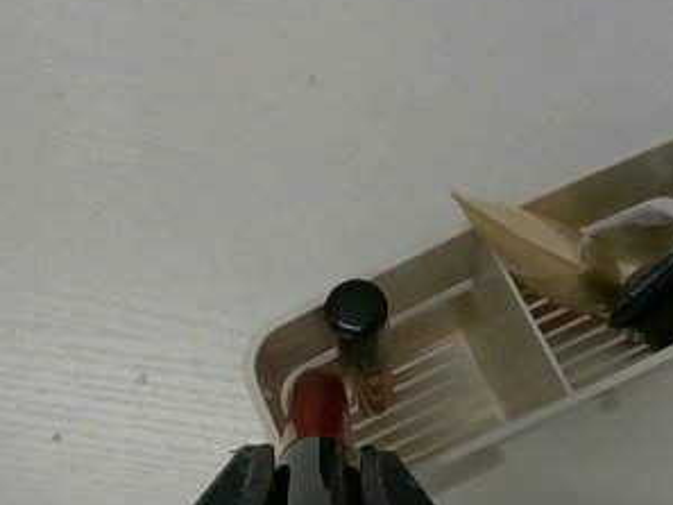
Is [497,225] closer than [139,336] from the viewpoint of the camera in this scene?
Yes

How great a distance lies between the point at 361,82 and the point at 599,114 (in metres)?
0.091

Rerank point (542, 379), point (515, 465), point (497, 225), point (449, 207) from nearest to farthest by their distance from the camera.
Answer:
1. point (497, 225)
2. point (542, 379)
3. point (515, 465)
4. point (449, 207)

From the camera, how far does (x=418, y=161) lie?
13.52 inches

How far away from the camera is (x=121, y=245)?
1.110 ft

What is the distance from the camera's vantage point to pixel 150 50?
0.355 m

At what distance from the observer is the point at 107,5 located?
0.360 meters

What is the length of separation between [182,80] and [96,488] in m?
0.159

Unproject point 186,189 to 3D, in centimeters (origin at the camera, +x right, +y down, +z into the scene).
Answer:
(-5.7, -2.4, 34.3)

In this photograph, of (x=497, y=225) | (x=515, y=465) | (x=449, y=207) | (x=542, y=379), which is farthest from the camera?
(x=449, y=207)

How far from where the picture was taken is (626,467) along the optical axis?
1.025 feet

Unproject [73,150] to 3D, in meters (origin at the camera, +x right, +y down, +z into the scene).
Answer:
(-0.101, -0.039, 0.347)

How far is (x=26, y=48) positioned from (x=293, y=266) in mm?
138

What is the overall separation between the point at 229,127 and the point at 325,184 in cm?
4.3

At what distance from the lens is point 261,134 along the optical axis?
0.347 m

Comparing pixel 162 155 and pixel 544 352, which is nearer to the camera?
pixel 544 352

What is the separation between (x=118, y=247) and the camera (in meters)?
0.338

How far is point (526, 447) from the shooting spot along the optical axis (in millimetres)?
315

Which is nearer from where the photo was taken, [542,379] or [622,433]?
[542,379]

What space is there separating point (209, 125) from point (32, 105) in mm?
70

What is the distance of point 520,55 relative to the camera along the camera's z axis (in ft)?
1.155

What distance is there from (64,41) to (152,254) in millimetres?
94

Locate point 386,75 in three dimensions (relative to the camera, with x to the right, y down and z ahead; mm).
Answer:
(19, -67, 351)
